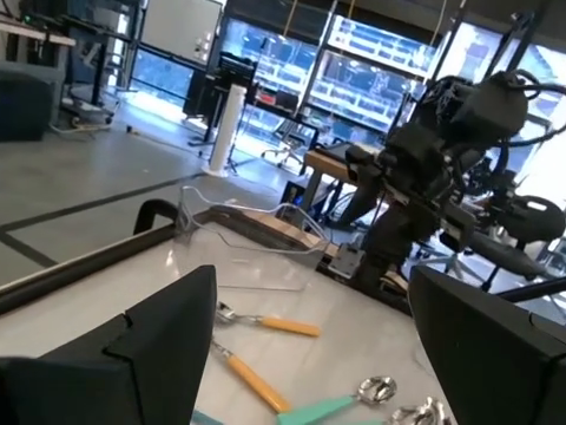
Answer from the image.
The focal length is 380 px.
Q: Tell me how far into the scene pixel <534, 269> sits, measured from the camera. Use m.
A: 2.1 meters.
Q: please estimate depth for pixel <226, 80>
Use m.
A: 3.9 meters.
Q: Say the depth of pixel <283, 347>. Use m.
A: 0.5 meters.
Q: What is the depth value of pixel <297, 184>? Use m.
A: 2.7 meters.
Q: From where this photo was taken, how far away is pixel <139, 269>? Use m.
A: 0.6 meters.
